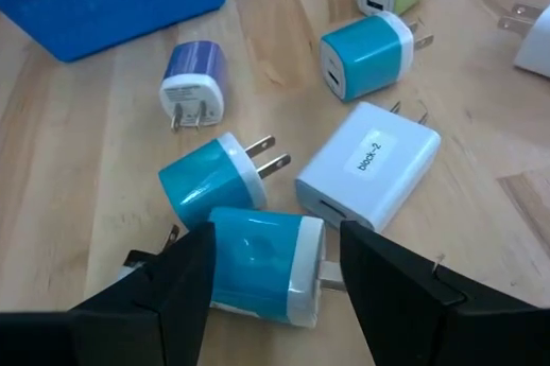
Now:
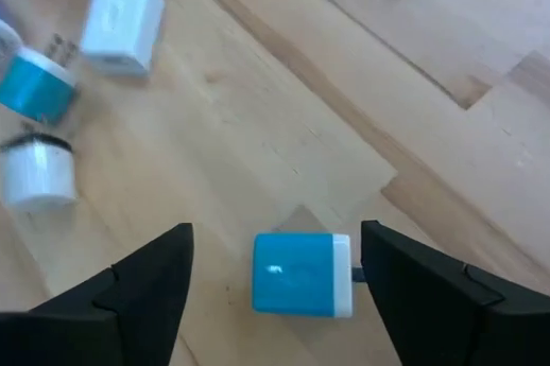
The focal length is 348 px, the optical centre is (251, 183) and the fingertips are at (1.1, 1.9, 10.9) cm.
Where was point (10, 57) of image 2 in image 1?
[204, 135]
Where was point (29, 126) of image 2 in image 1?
[176, 231]
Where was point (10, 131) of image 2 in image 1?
[153, 215]
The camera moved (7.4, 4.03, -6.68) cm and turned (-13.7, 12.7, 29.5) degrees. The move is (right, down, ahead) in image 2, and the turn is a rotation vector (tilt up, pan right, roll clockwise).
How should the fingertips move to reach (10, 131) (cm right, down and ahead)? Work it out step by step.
Same point in image 1: (153, 215)
Lens distortion: small
Without the rotation = (153, 215) rotated by (13.7, -12.7, -29.5) degrees = (78, 202)
Parallax in y = 202 − 131 = 71 px
Pixels from centre = 202 − 183 = 19 px
Depth = (focal length × move down − pixels from centre × move ahead) / parallax = (348 × 4.03 − 19 × (-6.68)) / 71 = (1402.44 − (-126.92)) / 71 = 1529.36 / 71 = 21.5 cm
Right of the camera ≈ -15.1 cm
Down from the camera ≈ -3.3 cm
From the fingertips = (right, down, depth) − fingertips = (-15.1, -3.3, 21.5) − (1.1, 1.9, 10.9) = (-16.2, -5.2, 10.6) cm
Would closing now pinch that exact spot? no
